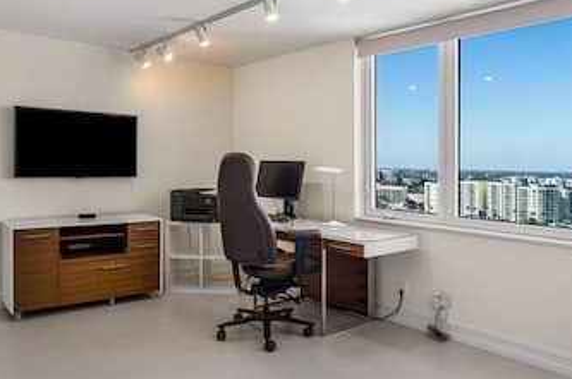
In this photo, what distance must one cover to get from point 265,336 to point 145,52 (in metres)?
2.89

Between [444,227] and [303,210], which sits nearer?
[444,227]

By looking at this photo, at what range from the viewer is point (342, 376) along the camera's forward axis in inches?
118

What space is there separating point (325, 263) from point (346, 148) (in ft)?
3.57

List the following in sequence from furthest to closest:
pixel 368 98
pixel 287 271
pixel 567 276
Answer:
pixel 368 98
pixel 287 271
pixel 567 276

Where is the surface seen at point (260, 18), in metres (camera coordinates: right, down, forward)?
(-0.20, -1.32, 3.75)

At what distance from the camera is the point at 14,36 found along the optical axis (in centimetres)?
422

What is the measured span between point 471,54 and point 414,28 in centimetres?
49

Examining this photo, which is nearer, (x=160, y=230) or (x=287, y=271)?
(x=287, y=271)

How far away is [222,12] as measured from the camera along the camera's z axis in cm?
363

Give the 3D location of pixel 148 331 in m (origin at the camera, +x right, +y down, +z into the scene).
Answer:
(-1.02, 1.06, 3.75)

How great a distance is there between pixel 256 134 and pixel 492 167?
8.51ft

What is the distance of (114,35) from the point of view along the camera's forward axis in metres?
4.31

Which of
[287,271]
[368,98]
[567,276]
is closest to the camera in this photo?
[567,276]

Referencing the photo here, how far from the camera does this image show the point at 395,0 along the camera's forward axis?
3.29 meters

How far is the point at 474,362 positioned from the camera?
3.20m

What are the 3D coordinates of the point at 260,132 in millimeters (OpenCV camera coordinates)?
(-274, -620, 5311)

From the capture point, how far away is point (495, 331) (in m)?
3.38

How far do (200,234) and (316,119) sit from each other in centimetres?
164

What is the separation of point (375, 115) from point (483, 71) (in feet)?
3.37

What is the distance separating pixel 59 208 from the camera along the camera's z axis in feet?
15.1

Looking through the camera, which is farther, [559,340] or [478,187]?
[478,187]

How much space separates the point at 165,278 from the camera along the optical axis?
493 centimetres
